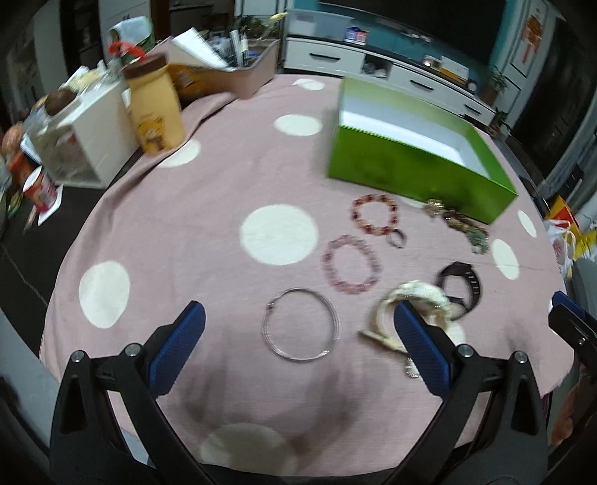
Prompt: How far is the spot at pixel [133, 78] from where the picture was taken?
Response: 169 millimeters.

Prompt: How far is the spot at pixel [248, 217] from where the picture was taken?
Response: 226 millimeters.

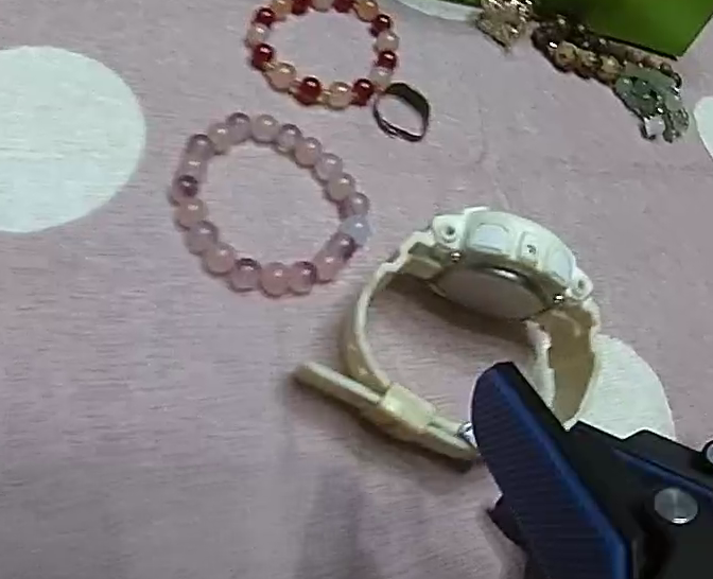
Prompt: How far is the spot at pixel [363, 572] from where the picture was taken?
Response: 149 millimeters.

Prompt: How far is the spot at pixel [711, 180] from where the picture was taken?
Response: 273 millimeters.

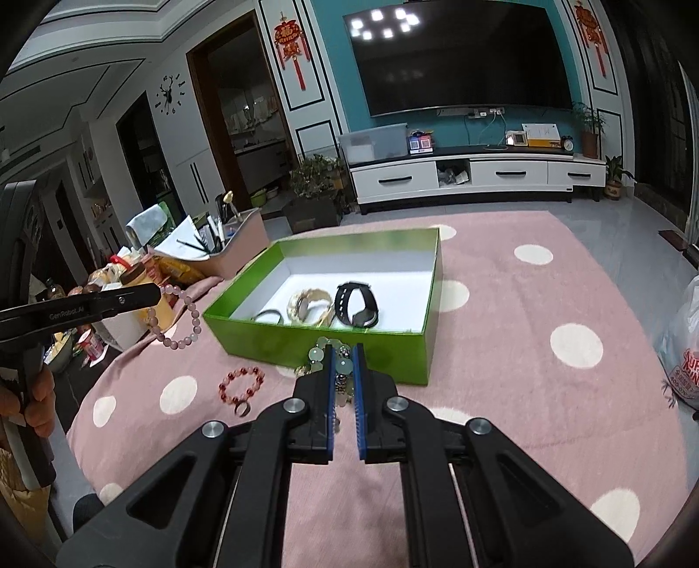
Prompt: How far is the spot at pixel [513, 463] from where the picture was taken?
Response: 45 millimeters.

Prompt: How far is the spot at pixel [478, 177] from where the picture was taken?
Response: 1586 millimeters.

